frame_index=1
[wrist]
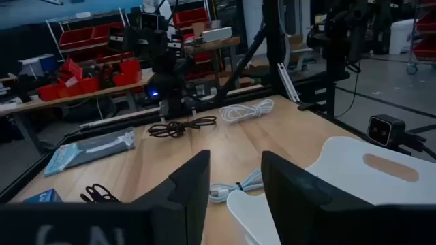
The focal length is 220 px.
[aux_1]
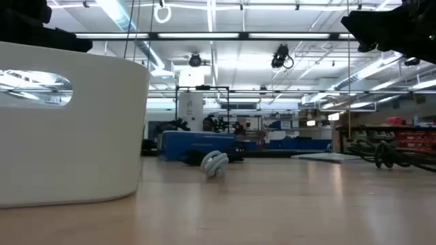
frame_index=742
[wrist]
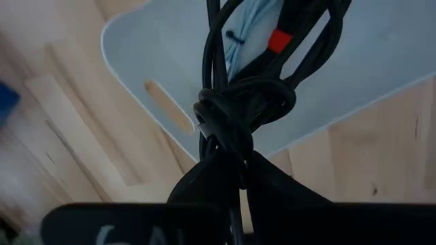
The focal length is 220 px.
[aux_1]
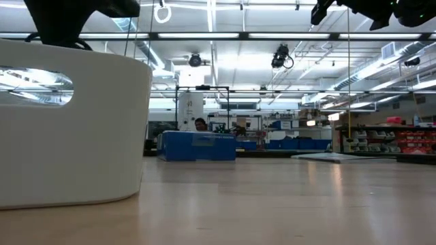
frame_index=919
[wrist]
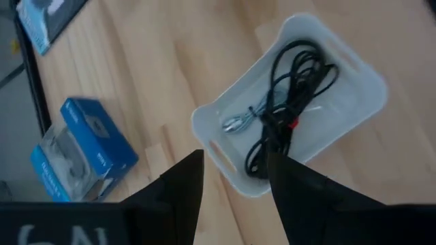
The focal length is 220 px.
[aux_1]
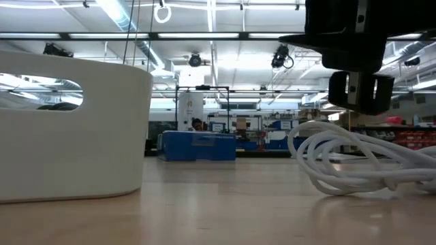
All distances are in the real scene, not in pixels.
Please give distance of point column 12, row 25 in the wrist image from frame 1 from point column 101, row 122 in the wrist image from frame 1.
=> 5253 millimetres
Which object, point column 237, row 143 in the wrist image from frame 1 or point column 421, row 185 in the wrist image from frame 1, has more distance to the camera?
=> point column 237, row 143 in the wrist image from frame 1
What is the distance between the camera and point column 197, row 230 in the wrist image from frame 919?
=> 384 millimetres
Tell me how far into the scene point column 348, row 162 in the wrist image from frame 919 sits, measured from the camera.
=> 300 millimetres
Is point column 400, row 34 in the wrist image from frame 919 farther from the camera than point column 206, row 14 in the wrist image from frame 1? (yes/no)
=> no
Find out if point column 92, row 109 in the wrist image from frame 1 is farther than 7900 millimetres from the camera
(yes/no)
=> no
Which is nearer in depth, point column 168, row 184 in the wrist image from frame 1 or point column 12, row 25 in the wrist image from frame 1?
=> point column 168, row 184 in the wrist image from frame 1
